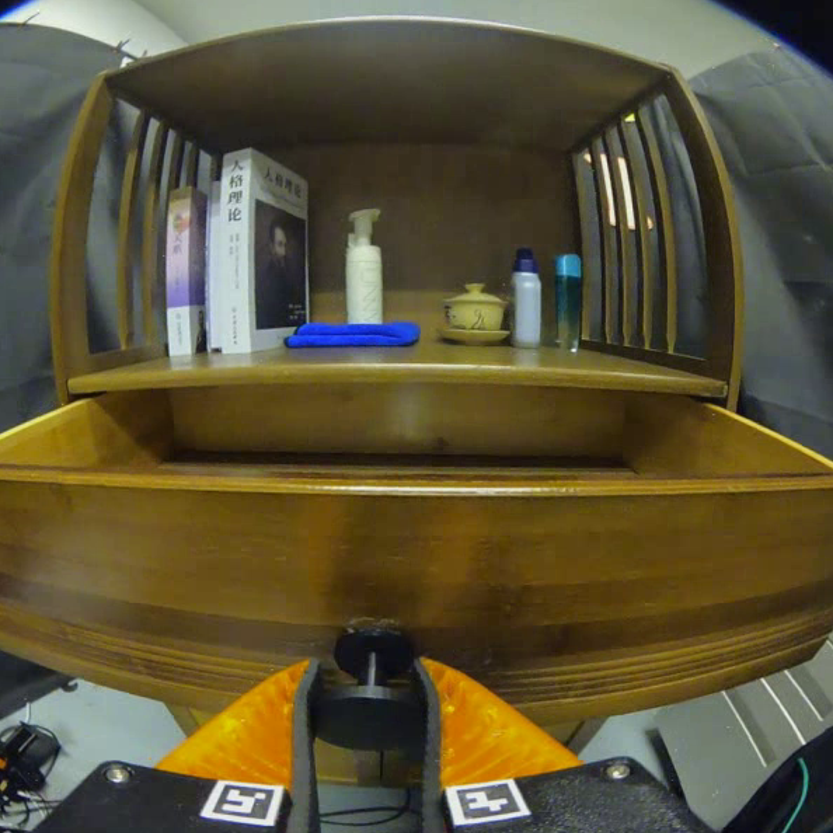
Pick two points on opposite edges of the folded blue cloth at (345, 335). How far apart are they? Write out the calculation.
Actual size: about 14.3 cm
Endpoints: (289, 336), (419, 334)
Size in pixels = sqrt((419 - 289)^2 + (336 - 334)^2) = 130 px
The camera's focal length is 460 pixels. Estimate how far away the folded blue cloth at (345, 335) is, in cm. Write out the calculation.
Depth = focal length * actual size / size in pixels = 460 * 14.3 / 130 = 50.6 cm
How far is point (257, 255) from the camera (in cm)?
41.4
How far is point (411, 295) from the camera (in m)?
0.594
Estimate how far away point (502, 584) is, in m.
0.139
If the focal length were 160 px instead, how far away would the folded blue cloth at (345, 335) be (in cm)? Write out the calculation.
Depth = focal length * actual size / size in pixels = 160 * 14.3 / 130 = 17.6 cm
